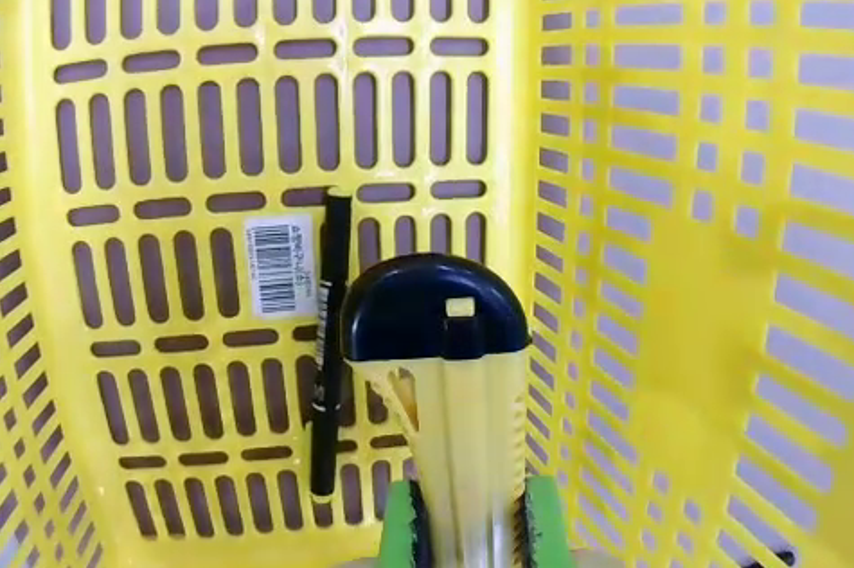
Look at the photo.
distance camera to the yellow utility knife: 12.6 cm
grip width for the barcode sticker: 2.5 cm
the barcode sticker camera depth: 23.5 cm
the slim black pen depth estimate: 24.6 cm
